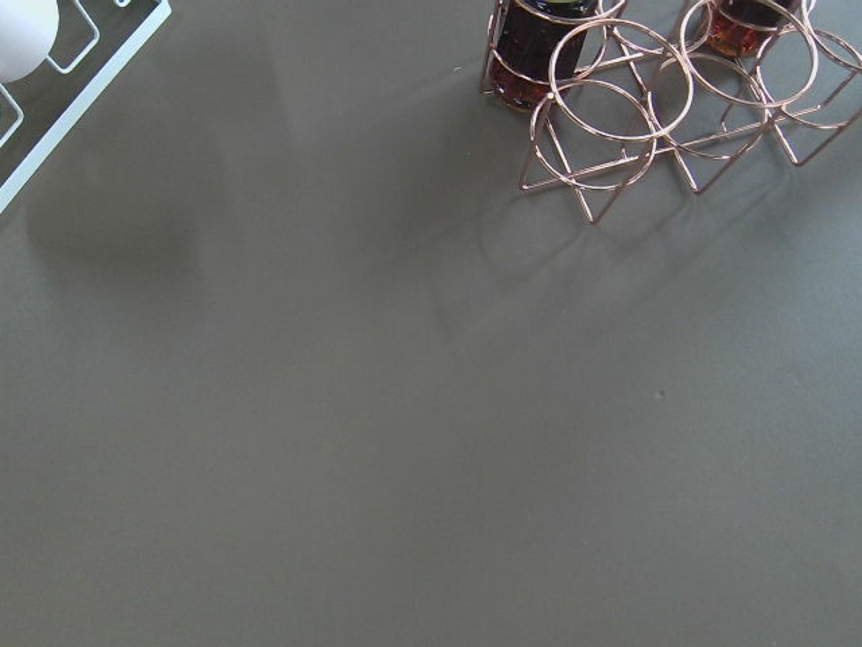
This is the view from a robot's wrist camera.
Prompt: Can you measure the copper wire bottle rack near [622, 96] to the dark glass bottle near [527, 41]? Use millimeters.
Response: approx 119 mm

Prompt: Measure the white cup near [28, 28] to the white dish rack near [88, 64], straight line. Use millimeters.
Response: Around 105 mm.

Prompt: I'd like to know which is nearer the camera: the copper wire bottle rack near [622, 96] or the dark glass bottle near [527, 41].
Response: the dark glass bottle

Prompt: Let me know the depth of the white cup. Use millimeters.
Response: I'd estimate 384 mm.

